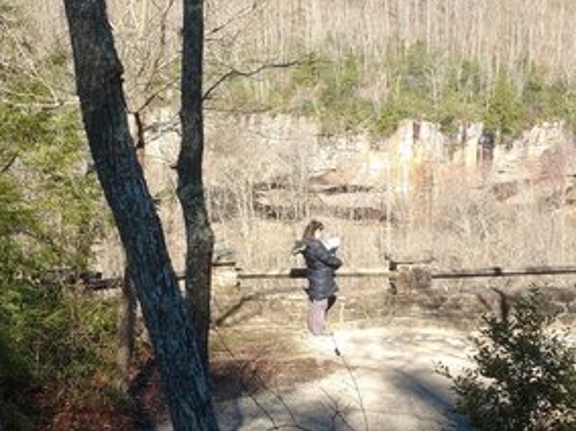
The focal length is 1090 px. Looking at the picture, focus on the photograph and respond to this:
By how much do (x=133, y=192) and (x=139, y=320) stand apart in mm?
11021

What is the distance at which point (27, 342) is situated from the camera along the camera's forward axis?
12438 millimetres

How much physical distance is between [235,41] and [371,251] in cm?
1834

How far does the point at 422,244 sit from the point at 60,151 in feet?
74.0

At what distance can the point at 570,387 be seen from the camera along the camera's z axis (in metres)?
9.05

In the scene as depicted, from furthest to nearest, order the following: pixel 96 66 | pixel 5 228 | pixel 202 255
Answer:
pixel 5 228 > pixel 202 255 > pixel 96 66

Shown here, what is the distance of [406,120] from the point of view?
43501 mm

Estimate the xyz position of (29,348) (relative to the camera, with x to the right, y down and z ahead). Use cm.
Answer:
(-291, 151, 1256)

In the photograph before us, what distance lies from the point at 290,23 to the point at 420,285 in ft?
108

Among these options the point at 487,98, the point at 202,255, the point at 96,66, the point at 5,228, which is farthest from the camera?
the point at 487,98

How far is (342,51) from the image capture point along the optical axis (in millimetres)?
48489

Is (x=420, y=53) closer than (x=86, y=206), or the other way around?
(x=86, y=206)

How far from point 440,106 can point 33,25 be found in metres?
30.7

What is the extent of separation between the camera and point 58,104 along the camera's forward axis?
13288 mm

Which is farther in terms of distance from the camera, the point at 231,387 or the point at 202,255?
the point at 231,387

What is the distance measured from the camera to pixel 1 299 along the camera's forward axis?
1183 cm

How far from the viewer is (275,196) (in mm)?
38012

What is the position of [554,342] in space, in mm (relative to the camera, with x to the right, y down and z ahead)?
(2302, 1096, 9318)

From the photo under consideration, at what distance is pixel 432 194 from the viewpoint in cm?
3945

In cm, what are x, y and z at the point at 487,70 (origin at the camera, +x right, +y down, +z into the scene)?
(883, -644, 4777)

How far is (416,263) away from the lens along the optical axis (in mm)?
17861

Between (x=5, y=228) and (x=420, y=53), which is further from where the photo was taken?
(x=420, y=53)

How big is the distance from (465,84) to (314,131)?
27.1 feet
